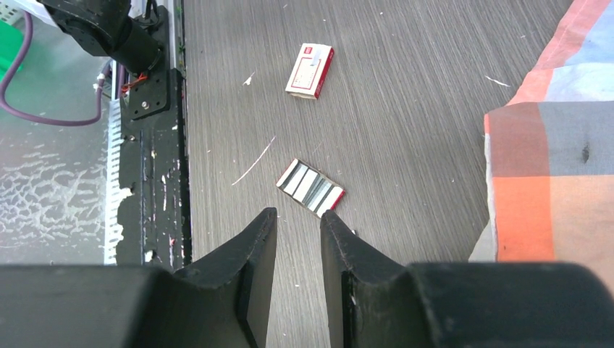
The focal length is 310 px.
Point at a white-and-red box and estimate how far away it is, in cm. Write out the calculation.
Pixel: (314, 59)
Opposite edges: (300, 96), (319, 44)
Span in the image = √((319 - 300)² + (96 - 44)²) = 55 px
Physical span ≈ 7.1 cm
Distance = focal length × physical span / span in the image = 310 × 7.1 / 55 = 40.0 cm
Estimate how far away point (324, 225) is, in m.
0.121
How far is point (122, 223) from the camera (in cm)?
42.1
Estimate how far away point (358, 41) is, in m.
0.382
